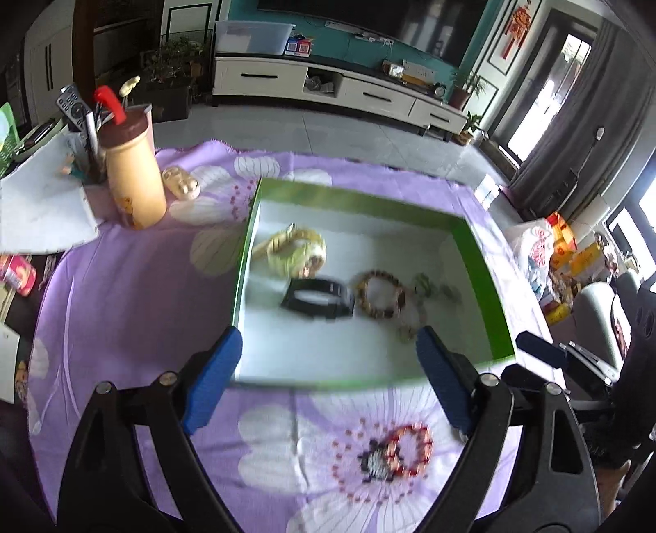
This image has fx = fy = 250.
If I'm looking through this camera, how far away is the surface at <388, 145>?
157.0 centimetres

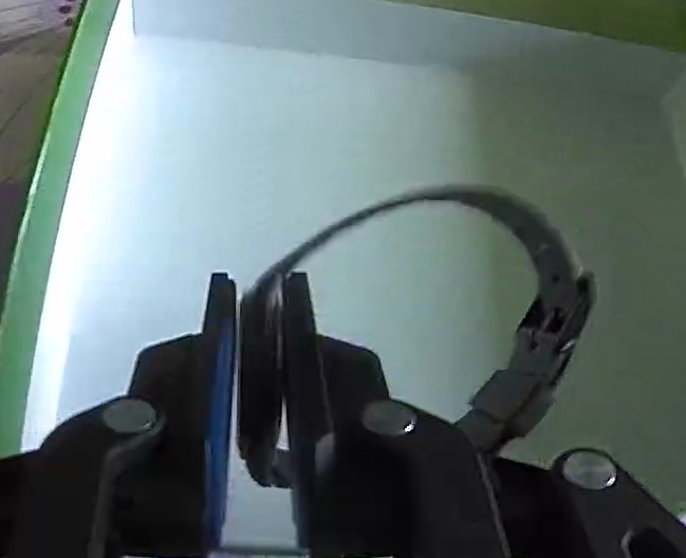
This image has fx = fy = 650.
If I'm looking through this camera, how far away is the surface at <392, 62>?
28.0 centimetres

